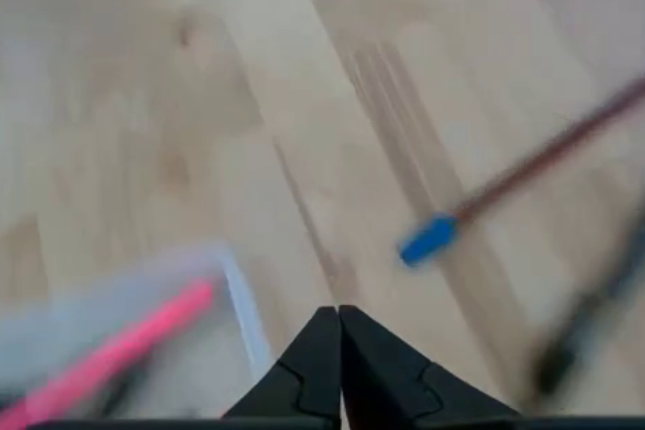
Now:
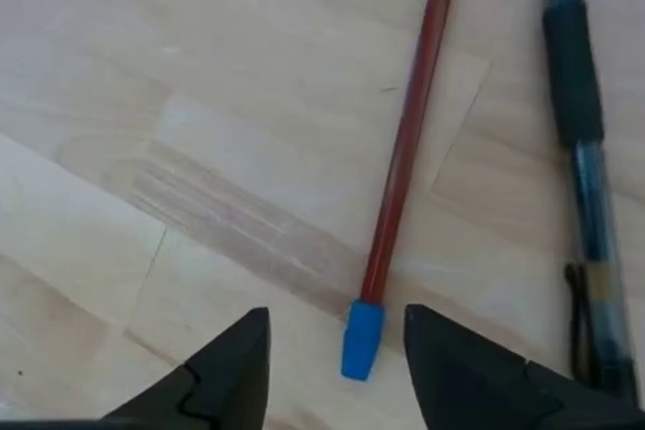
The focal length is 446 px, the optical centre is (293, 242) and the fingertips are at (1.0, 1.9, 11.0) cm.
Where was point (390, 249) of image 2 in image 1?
[488, 202]
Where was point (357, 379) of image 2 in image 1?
[404, 260]
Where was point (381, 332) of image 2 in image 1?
[439, 247]
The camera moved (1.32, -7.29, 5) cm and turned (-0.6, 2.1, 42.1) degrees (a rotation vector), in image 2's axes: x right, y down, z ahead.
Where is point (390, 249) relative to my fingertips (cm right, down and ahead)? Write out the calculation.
Match in image 1: (488, 202)
Lens distortion: small
With the camera's turn undone = (488, 202) rotated by (0.6, -2.1, -42.1) degrees = (393, 85)
Parallax in y = 85 - 249 = -164 px
Pixels from centre = 85 - 242 = -157 px
Depth = (focal length · move down - pixels from centre · move ahead) / parallax = (446 · (-7.29) - (-157) · 5) / (-164) = (-3251.34 - (-785)) / (-164) = -2466.34 / (-164) = 15.0 cm
Right of the camera = (x - centre x) · depth / focal length = (390 - 293) · 15.0 / 446 = 3.3 cm
Down from the camera = (y - centre y) · depth / focal length = (249 - 242) · 15.0 / 446 = 0.2 cm
From the fingertips = (right, down, depth) - fingertips = (3.3, 0.2, 15.0) - (1.0, 1.9, 11.0) = (2.3, -1.7, 4.0) cm
Between the fingers? no
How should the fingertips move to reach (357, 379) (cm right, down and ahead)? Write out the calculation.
Match in image 1: (404, 260)
Lens distortion: small
With the camera's turn undone = (404, 260) rotated by (0.6, -2.1, -42.1) degrees = (370, 183)
Parallax in y = 183 - 379 = -196 px
Pixels from centre = 183 - 242 = -59 px
Depth = (focal length · move down - pixels from centre · move ahead) / parallax = (446 · (-7.29) - (-59) · 5) / (-196) = (-3251.34 - (-295)) / (-196) = -2956.34 / (-196) = 15.1 cm
Right of the camera = (x - centre x) · depth / focal length = (357 - 293) · 15.1 / 446 = 2.2 cm
Down from the camera = (y - centre y) · depth / focal length = (379 - 242) · 15.1 / 446 = 4.6 cm
From the fingertips = (right, down, depth) - fingertips = (2.2, 4.6, 15.1) - (1.0, 1.9, 11.0) = (1.2, 2.7, 4.1) cm
Between the fingers? no
